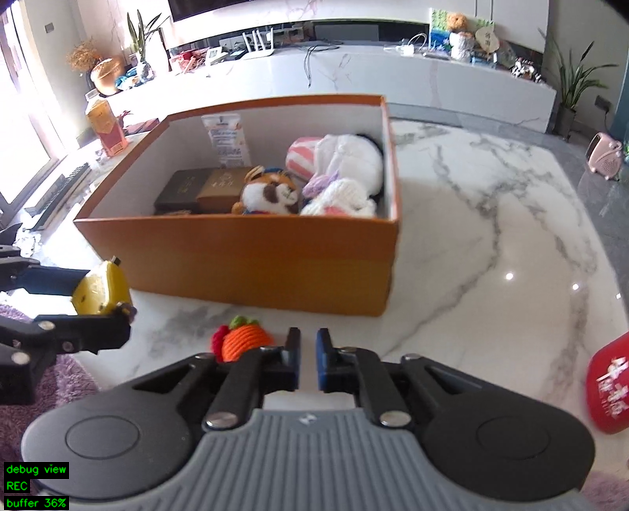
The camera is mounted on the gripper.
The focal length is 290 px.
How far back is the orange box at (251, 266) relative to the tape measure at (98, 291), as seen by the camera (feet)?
~0.3 feet
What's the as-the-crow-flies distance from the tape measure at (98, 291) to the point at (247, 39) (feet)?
~6.6 feet
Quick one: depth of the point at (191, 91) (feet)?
~5.3 feet
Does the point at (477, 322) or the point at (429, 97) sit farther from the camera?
the point at (429, 97)
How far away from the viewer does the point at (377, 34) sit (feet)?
~4.6 feet
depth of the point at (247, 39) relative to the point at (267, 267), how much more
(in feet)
~4.1 feet
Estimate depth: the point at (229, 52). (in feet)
~5.1 feet
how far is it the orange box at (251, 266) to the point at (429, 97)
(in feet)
~5.4 feet
